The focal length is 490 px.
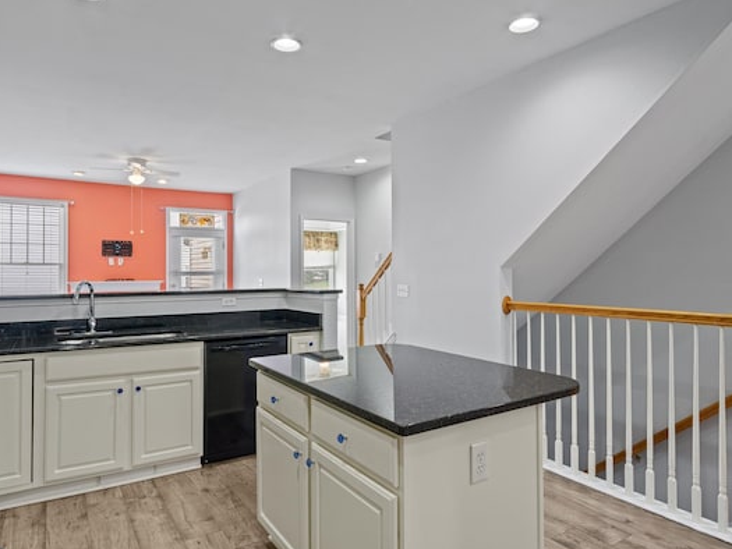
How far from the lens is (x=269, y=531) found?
2.17 metres

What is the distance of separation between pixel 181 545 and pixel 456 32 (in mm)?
2967

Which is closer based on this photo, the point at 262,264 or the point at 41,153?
the point at 41,153

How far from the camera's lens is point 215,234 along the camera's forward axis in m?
7.98

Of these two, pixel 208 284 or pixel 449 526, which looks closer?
pixel 449 526

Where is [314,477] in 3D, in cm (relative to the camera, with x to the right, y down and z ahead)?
(-19, 75, 180)

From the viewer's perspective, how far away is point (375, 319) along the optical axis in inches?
203

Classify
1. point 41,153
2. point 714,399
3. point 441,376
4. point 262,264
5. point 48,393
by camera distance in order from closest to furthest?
point 441,376 < point 48,393 < point 714,399 < point 41,153 < point 262,264

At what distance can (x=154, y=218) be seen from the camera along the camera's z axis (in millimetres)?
7510

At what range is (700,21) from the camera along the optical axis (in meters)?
2.35

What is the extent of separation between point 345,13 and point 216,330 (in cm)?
229

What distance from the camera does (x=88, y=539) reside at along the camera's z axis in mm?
2365

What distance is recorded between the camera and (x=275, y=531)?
6.92 feet

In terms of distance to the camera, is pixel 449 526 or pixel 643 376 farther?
pixel 643 376

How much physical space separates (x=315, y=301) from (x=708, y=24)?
9.50 feet

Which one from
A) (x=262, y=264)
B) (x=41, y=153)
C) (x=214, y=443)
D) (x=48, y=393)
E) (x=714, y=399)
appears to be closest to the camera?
(x=48, y=393)

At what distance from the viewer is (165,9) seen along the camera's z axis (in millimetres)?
2417

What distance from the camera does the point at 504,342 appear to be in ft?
10.9

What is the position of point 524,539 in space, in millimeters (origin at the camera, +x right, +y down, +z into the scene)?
(542, 907, 1684)

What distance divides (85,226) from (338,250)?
364cm

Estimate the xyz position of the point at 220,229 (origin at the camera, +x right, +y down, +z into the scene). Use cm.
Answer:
(-238, -74, 804)

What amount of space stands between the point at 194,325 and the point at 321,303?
994mm

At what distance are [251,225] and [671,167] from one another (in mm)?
5520
